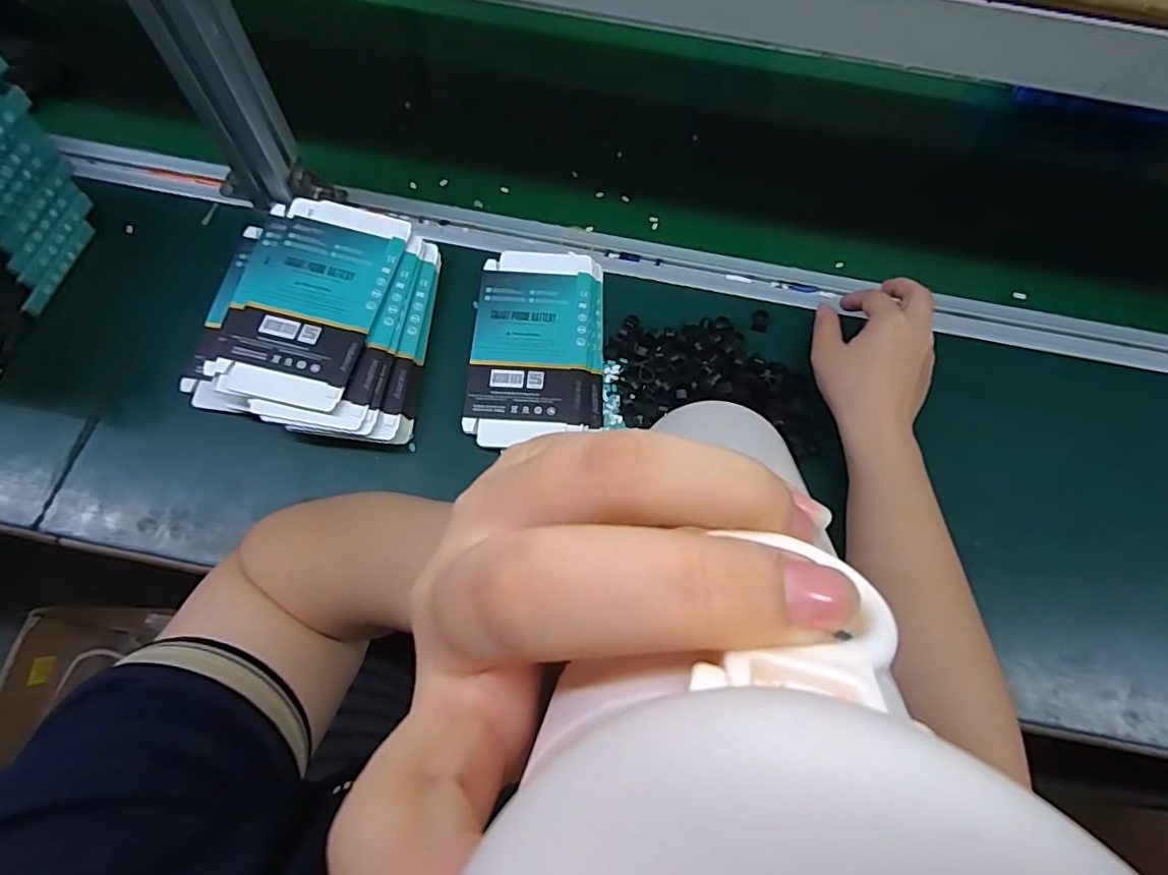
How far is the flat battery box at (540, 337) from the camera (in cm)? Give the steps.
Opposite edges: (509, 250), (509, 447)
True size ≈ 15.5 cm
Size in the image = 447 - 250 = 197 px
Focal length ≈ 570 px
Distance from the camera = focal length · true size / size in the image = 570 · 15.5 / 197 = 44.8 cm
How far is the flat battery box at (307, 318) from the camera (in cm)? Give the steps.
Opposite edges: (348, 206), (263, 400)
True size ≈ 15.8 cm
Size in the image = √((348 - 263)² + (400 - 206)²) = 212 px
Distance from the camera = focal length · true size / size in the image = 570 · 15.8 / 212 = 42.5 cm
